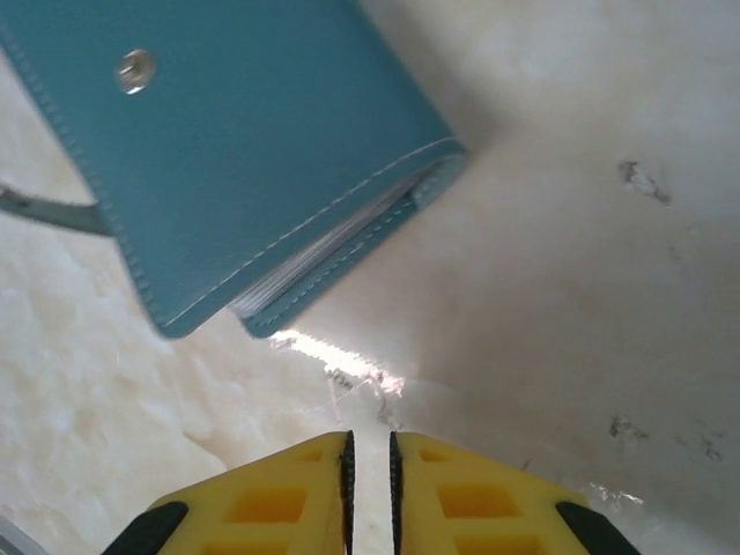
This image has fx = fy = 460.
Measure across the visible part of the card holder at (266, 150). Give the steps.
True span: about 8.4 cm
Edge pixels: (78, 168), (463, 168)
Span in pixels = 463 - 78 = 385 px
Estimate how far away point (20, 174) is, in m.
0.166
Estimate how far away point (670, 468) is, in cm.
9.7
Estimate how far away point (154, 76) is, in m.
0.094
